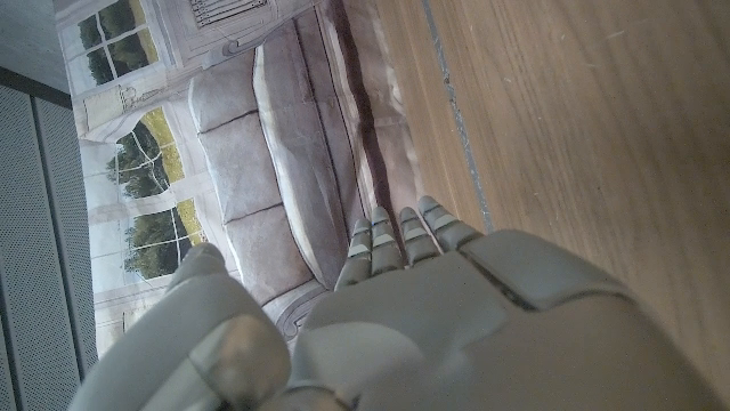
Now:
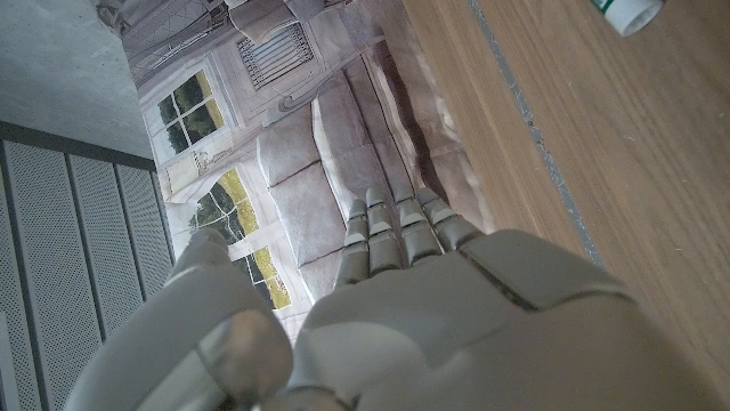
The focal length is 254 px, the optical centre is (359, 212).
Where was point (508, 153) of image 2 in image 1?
[434, 120]
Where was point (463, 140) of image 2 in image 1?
[407, 115]
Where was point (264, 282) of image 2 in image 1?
[187, 238]
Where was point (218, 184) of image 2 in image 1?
[141, 123]
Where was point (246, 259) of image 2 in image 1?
[171, 212]
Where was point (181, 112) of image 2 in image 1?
[107, 38]
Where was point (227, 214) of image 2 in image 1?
[152, 159]
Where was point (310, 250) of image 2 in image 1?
[239, 206]
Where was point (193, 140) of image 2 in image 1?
[119, 73]
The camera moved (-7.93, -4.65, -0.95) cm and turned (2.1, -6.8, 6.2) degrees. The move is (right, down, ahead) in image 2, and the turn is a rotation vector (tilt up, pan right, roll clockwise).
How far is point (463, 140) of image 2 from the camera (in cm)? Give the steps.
Match in image 1: (407, 115)
Lens distortion: small, but non-square pixels can throw off triangulation
Depth by eye ≈ 55.1 cm
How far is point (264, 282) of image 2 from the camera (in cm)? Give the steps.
Match in image 1: (187, 238)
Lens distortion: small
With the camera's turn undone = (187, 238) rotated by (-2.1, 6.8, -6.2) degrees = (231, 261)
Parallax in x = 231 - 264 = -33 px
Pixels from centre = 231 - 359 = -128 px
Depth = (focal length * move right - pixels from centre * move ahead) / parallax = (254 * (-7.93) - (-128) * (-0.95)) / (-33) = (-2014.22 - 121.6) / (-33) = -2135.82 / (-33) = 64.7 cm
